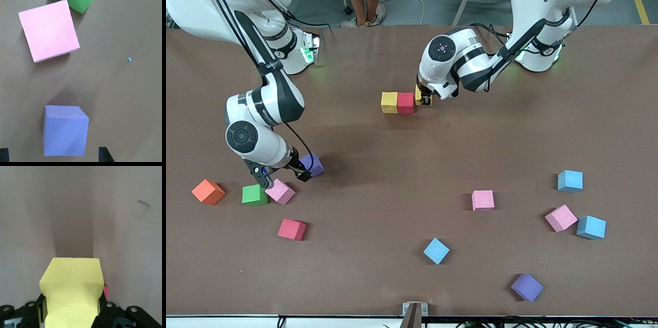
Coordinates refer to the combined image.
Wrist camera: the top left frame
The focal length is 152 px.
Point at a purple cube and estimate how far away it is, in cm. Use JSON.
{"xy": [65, 130], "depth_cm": 21.5}
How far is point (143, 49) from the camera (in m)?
0.269
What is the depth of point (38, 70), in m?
0.249
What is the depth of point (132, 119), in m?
0.294
